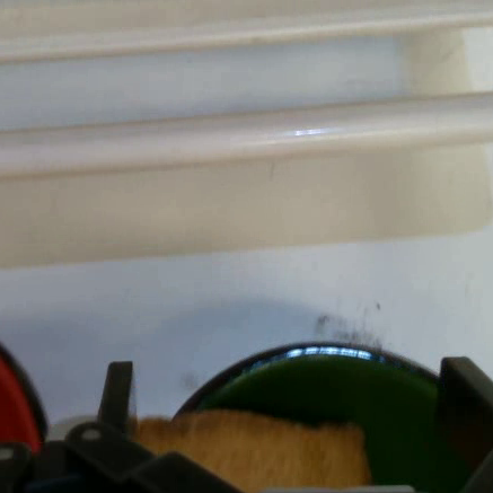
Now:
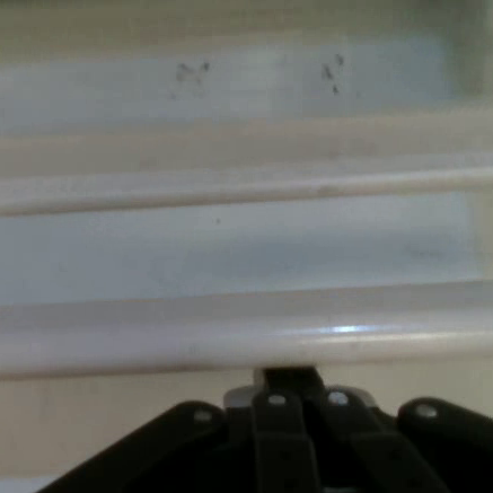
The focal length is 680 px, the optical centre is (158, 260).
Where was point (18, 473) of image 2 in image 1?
[40, 257]
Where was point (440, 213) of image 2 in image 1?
[371, 52]
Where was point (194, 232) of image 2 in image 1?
[172, 73]
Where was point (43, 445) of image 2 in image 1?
[58, 236]
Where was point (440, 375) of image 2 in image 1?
[365, 177]
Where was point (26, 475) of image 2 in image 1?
[46, 258]
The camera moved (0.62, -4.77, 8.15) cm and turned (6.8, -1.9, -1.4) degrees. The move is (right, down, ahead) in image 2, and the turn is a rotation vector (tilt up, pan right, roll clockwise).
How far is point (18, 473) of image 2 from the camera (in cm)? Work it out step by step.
Same point in image 1: (40, 257)
Lens distortion: small
With the camera's turn undone = (40, 257) rotated by (-6.8, 1.9, 1.4) degrees = (62, 335)
Disparity in y = 335 - 473 = -138 px
Pixels from centre = 335 - 260 = 75 px
Depth = (focal length · move down - pixels from centre · move ahead) / disparity = (680 · (-4.77) - 75 · 8.15) / (-138) = (-3243.6 - 611.25) / (-138) = -3854.85 / (-138) = 27.9 cm
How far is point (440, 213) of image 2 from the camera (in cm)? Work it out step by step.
Same point in image 1: (371, 52)
Lens distortion: small
With the camera's turn undone = (371, 52) rotated by (-6.8, 1.9, 1.4) degrees = (394, 141)
Disparity in y = 141 - 213 = -72 px
Pixels from centre = 141 - 260 = -119 px
Depth = (focal length · move down - pixels from centre · move ahead) / disparity = (680 · (-4.77) - (-119) · 8.15) / (-72) = (-3243.6 - (-969.85)) / (-72) = -2273.75 / (-72) = 31.6 cm
